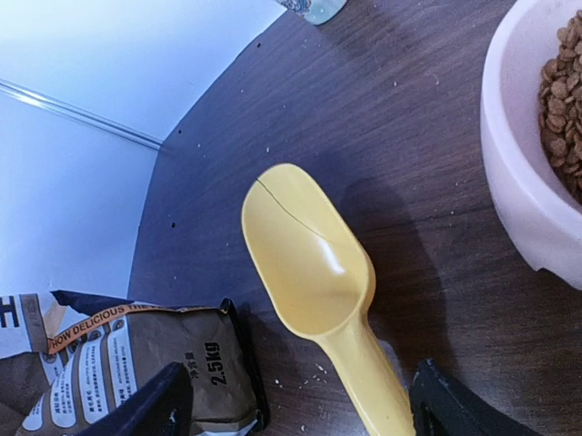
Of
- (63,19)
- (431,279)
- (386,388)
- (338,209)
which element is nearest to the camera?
(386,388)

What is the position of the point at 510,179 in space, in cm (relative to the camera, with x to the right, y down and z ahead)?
(7.9, -1.4, 9.4)

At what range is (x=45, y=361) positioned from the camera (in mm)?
165

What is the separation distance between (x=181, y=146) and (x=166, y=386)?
2.047 feet

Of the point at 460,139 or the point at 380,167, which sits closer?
the point at 460,139

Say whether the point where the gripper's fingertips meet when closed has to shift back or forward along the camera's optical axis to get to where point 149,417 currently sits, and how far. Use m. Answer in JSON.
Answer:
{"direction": "back", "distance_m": 0.025}

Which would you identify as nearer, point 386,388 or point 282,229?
point 386,388

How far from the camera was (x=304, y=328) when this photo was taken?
155mm

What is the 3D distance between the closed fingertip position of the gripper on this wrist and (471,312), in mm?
95

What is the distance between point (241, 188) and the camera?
350mm

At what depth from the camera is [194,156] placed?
1.755 ft

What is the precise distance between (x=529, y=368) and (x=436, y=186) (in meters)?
0.112

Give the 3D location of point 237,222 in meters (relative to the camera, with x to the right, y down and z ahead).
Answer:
(-0.063, 0.007, 0.333)

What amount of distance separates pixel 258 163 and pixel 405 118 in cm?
18.1

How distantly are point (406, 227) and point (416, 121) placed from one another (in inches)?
2.88

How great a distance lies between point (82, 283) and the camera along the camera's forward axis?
66.1 centimetres

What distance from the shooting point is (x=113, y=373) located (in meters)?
0.170

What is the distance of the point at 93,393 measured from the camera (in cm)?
15.3

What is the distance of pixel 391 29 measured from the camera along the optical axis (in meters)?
0.231

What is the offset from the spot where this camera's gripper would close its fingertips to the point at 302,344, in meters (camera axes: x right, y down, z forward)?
(0.003, 0.039, 0.120)

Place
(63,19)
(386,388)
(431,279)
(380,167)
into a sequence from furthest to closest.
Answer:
1. (63,19)
2. (380,167)
3. (431,279)
4. (386,388)

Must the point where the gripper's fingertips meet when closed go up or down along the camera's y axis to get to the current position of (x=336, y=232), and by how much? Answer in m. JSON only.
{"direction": "up", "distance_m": 0.045}

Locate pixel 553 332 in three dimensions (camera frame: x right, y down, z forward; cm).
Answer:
(11.5, 5.2, 9.7)

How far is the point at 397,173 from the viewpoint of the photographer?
192 mm

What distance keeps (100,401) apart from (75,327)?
6.9 centimetres

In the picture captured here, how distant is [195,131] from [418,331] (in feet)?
1.842
